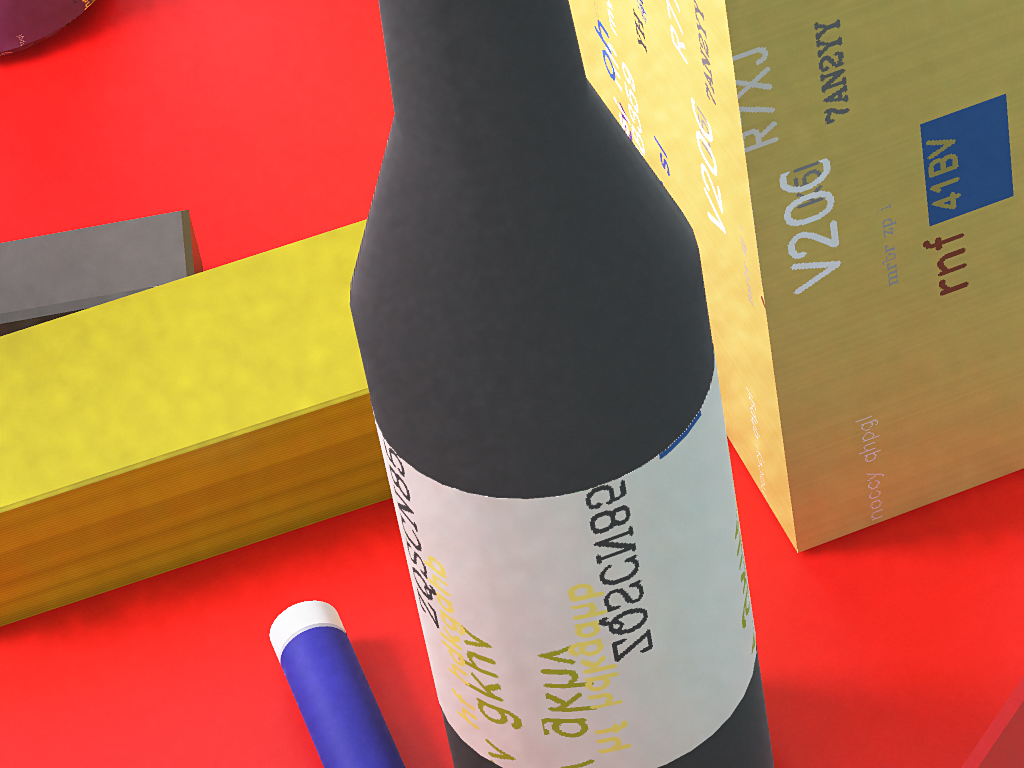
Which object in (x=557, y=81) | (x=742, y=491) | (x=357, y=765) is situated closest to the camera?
(x=557, y=81)

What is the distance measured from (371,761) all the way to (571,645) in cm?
8.4

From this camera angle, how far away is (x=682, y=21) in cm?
79.9

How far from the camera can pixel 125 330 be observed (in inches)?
35.05

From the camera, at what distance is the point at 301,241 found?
90.2cm

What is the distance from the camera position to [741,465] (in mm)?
884

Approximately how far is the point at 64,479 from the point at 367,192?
12.9 centimetres

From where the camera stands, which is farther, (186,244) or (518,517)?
(186,244)

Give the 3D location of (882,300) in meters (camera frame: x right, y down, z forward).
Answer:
(0.071, -0.016, 0.826)

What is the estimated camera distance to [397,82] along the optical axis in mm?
690

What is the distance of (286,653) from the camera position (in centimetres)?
84.9

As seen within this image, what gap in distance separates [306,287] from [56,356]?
0.053 m

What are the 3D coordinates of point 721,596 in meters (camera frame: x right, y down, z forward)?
(0.037, 0.038, 0.765)

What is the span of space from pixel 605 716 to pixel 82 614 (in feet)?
0.510

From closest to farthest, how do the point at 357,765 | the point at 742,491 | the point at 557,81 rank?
the point at 557,81 < the point at 357,765 < the point at 742,491

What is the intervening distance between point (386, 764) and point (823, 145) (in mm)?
145

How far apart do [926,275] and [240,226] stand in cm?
19.2

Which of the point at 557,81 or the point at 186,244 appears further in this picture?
the point at 186,244

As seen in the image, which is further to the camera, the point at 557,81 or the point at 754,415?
the point at 754,415

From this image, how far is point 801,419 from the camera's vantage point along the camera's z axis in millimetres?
839

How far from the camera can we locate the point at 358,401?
86.9 cm

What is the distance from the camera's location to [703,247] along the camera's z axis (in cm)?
84.9

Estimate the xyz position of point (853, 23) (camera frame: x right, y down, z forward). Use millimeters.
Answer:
(62, -65, 777)
